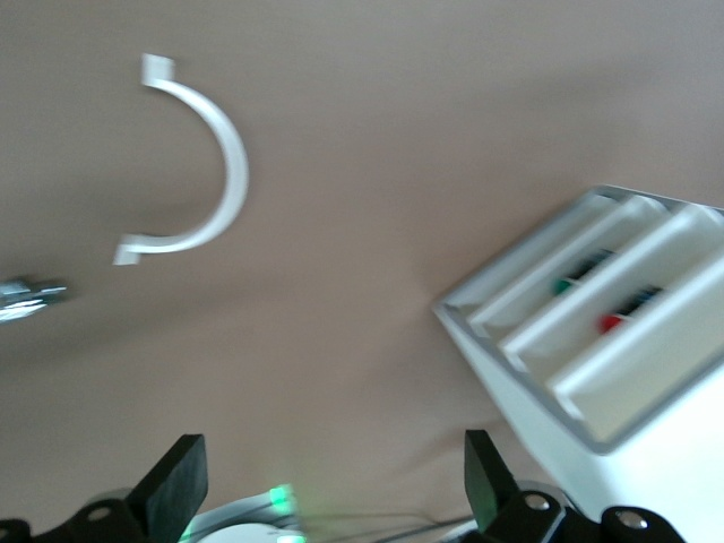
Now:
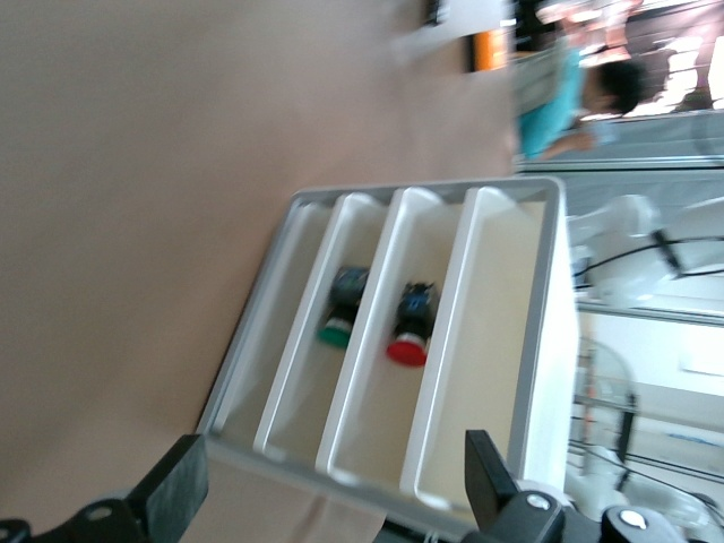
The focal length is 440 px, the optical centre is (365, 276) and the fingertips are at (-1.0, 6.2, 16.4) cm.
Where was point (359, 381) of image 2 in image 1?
[562, 321]
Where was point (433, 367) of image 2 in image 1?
[612, 337]
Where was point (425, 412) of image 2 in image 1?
[587, 358]
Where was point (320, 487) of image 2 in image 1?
[492, 359]
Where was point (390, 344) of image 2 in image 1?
[604, 318]
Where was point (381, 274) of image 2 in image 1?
[622, 262]
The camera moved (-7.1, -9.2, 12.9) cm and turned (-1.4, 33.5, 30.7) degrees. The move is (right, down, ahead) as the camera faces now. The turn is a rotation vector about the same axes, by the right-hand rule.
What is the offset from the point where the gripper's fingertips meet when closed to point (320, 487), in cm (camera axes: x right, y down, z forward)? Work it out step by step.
Match in image 1: (492, 359)
Lens distortion: small
Corrected for the turn = (492, 359) rotated by (1.4, -33.5, -30.7) degrees = (262, 340)
Disparity in y = 340 - 487 = -147 px
Pixels from centre = 340 - 276 = 64 px
Depth = (focal length × move down - pixels from centre × move ahead) / disparity = (440 × (-9.2) - 64 × 12.9) / (-147) = (-4048 - 825.6) / (-147) = -4873.6 / (-147) = 33.2 cm
Right of the camera = (x - centre x) × depth / focal length = (320 - 365) × 33.2 / 440 = -3.4 cm
Down from the camera = (y - centre y) × depth / focal length = (487 - 276) × 33.2 / 440 = 15.9 cm
From the fingertips = (right, down, depth) - fingertips = (-3.4, 15.9, 33.2) - (-1.0, 6.2, 16.4) = (-2.4, 9.7, 16.8) cm
If I closed now, would that point be between the fingertips? no
